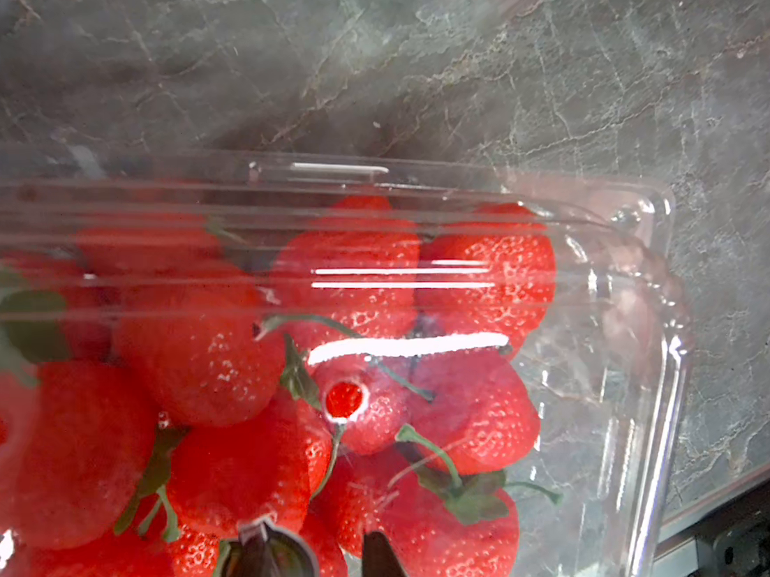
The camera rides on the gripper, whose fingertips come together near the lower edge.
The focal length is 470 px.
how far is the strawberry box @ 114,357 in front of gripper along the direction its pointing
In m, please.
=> 0.032 m.
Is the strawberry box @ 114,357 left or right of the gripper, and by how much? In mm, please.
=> Left 49 mm.
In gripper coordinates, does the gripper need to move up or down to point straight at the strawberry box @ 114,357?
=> Up.
